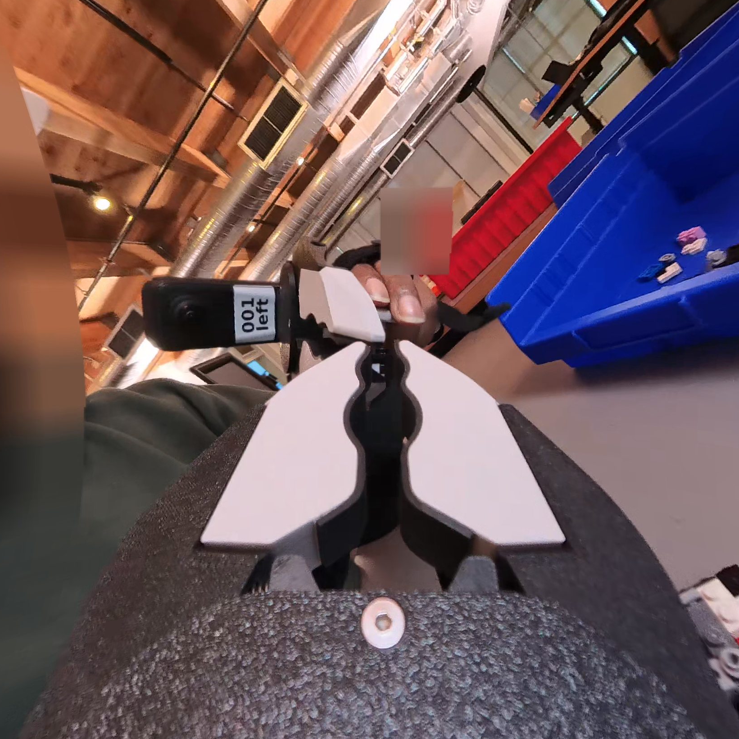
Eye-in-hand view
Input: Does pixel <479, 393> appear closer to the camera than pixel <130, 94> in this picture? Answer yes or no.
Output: yes
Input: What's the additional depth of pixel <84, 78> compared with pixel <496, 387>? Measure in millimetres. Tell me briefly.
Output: The additional distance from the camera to pixel <84, 78>, beyond pixel <496, 387>, is 2145 mm.
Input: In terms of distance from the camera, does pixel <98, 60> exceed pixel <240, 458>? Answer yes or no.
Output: yes
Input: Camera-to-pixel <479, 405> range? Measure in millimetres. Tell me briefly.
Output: Pixel <479, 405> has a depth from the camera of 94 mm.
